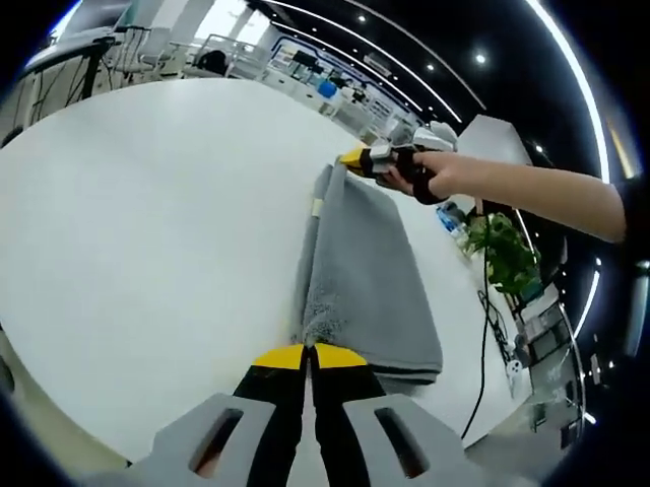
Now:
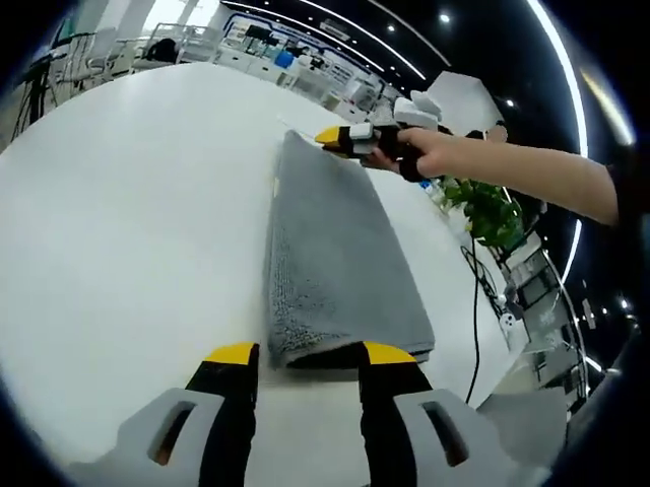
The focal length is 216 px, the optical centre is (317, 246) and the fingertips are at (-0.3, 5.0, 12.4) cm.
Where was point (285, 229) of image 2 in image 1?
[322, 242]
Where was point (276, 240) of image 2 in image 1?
[313, 254]
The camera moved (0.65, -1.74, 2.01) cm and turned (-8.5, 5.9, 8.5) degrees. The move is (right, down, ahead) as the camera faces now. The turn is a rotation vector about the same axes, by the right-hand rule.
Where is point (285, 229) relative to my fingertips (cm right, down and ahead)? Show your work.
Same point in image 1: (322, 242)
Lens distortion: small
Without the rotation = (322, 242) rotated by (8.5, -5.9, -8.5) degrees = (297, 211)
Parallax in y = 211 - 229 = -18 px
Pixels from centre = 211 - 246 = -35 px
Depth = (focal length * move down - pixels from centre * move ahead) / parallax = (216 * (-1.74) - (-35) * 2.01) / (-18) = (-375.84 - (-70.35)) / (-18) = -305.49 / (-18) = 17.0 cm
Right of the camera = (x - centre x) * depth / focal length = (285 - 317) * 17.0 / 216 = -2.5 cm
Down from the camera = (y - centre y) * depth / focal length = (229 - 246) * 17.0 / 216 = -1.3 cm
From the fingertips = (right, down, depth) - fingertips = (-2.5, -1.3, 17.0) - (-0.3, 5.0, 12.4) = (-2.2, -6.3, 4.6) cm
If I closed now, would that point be between the fingertips? no
